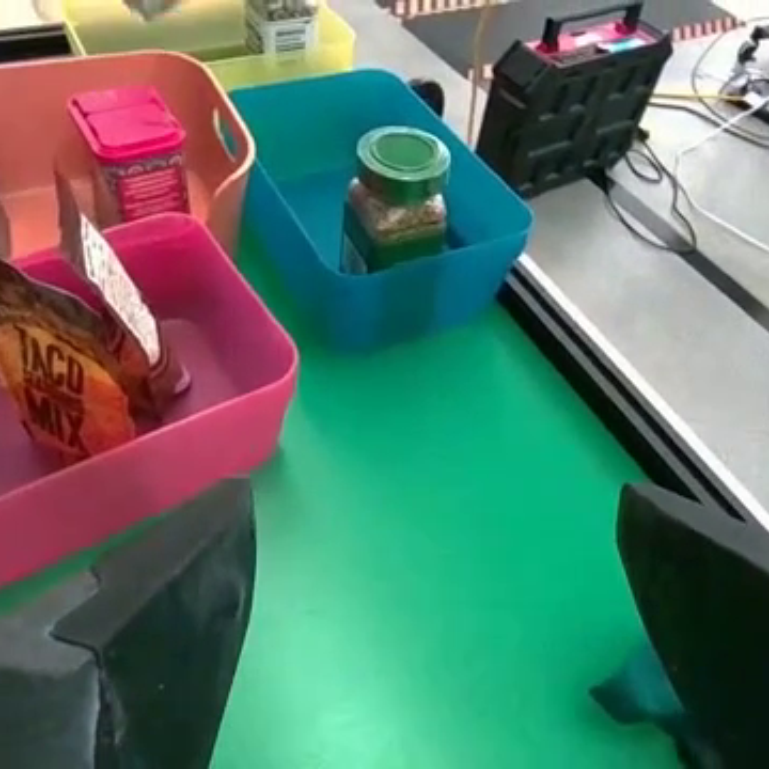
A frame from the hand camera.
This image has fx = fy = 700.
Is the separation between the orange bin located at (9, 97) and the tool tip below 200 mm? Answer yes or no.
no
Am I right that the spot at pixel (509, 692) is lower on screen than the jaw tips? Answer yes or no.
yes
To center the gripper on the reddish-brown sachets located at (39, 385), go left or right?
left
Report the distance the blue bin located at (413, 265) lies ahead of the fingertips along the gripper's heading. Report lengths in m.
0.252 m
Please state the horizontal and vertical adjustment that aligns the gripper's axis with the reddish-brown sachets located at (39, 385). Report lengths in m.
left: 0.147 m and down: 0.041 m
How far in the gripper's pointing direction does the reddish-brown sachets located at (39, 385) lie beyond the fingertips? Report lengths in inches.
6.5 in
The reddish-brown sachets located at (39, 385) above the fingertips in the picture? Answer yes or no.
yes
